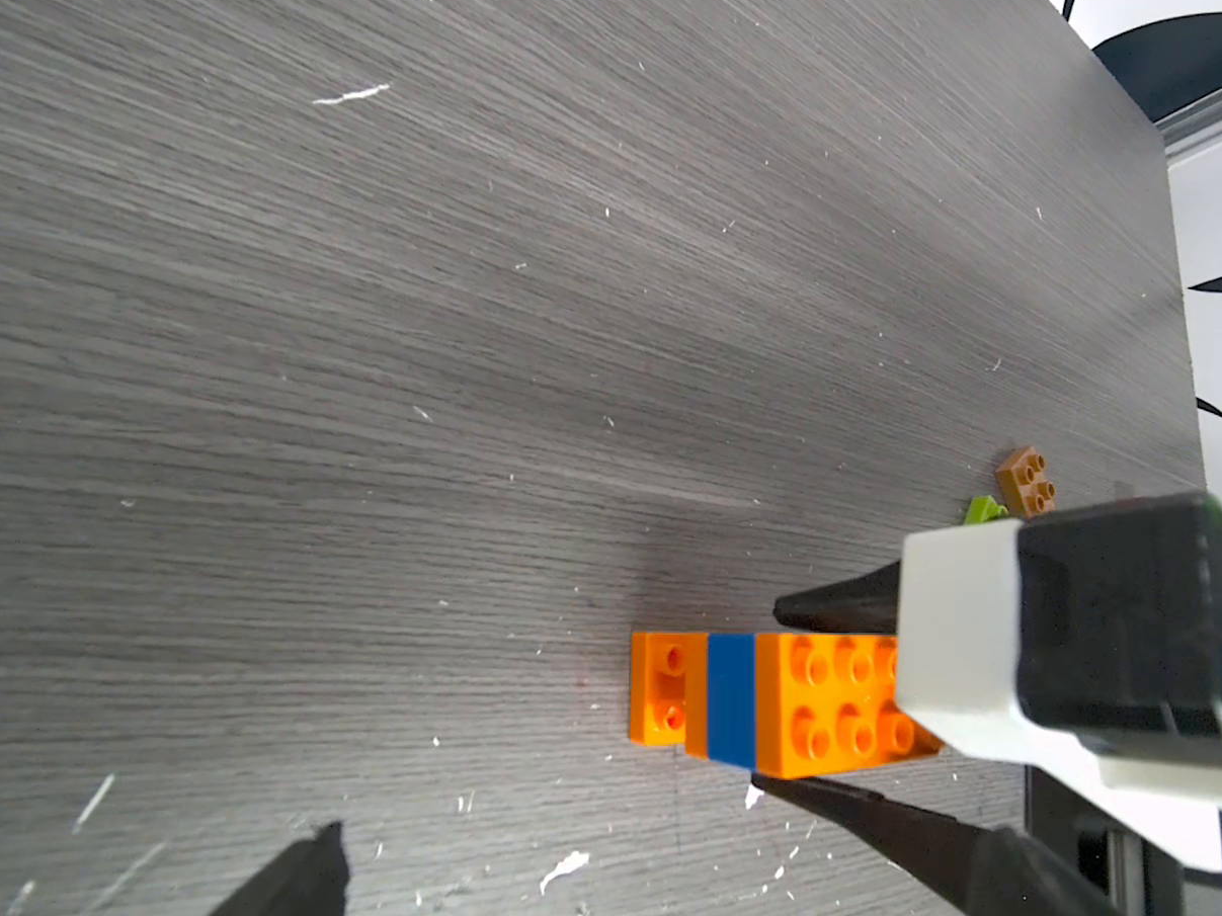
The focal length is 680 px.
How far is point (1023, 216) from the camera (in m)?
0.446
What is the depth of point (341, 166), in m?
0.190
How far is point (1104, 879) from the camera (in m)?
0.147
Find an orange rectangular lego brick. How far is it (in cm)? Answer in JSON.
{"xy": [667, 656], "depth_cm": 21.0}
